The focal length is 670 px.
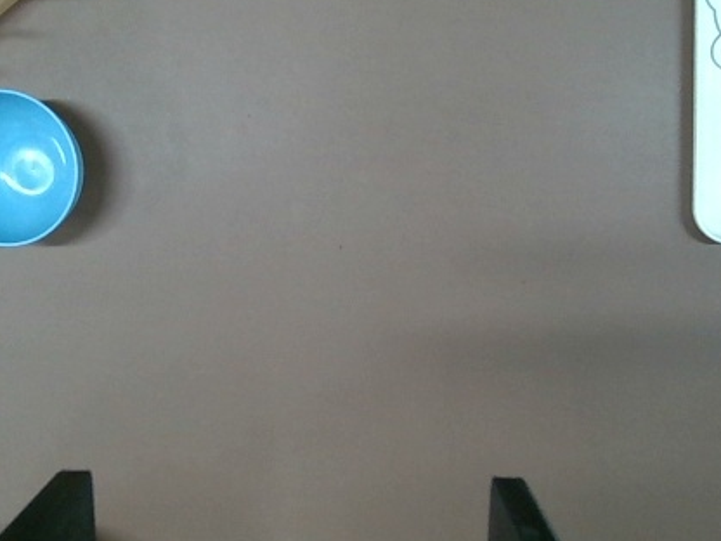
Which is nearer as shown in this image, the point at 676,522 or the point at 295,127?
the point at 295,127

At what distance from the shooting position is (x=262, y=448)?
2.149ft

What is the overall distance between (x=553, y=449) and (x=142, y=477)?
0.403 meters

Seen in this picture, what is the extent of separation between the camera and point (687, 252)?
0.629 meters

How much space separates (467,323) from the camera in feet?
2.094

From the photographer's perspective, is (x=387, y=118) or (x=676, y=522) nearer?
(x=387, y=118)

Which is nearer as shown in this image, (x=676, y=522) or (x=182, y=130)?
(x=182, y=130)

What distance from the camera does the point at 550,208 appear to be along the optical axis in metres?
0.624

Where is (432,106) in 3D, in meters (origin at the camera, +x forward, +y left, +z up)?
(0.610, -0.065, 0.149)

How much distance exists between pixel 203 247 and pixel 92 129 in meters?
0.150

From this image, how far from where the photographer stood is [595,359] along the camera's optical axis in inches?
25.33

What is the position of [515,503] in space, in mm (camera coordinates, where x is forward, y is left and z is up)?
(138, -31, -47)

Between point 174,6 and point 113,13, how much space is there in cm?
5.6

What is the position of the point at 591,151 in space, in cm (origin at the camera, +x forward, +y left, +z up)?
(61.6, -21.0, 10.8)

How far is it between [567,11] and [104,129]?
43.4 cm

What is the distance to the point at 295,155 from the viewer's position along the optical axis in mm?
616

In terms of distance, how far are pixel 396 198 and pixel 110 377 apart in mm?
325

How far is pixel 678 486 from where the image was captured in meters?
0.661

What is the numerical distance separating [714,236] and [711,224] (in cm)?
1.2

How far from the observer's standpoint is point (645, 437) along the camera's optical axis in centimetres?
65.4

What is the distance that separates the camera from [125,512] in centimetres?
66.4
